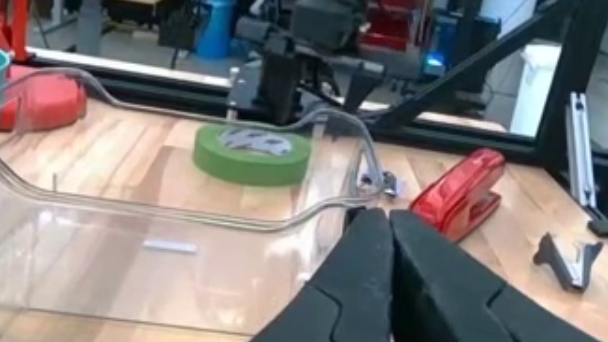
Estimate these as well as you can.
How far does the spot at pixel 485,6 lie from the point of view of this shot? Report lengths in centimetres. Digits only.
382.3
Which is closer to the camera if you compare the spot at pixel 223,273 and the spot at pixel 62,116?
spot at pixel 223,273
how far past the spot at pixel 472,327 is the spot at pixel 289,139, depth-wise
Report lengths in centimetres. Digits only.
60.3
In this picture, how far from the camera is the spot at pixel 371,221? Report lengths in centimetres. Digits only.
10.0
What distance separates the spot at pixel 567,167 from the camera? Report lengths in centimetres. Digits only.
76.0
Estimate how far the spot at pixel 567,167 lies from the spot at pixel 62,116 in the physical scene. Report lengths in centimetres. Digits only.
60.5
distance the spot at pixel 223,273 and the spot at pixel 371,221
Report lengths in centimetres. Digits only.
34.9
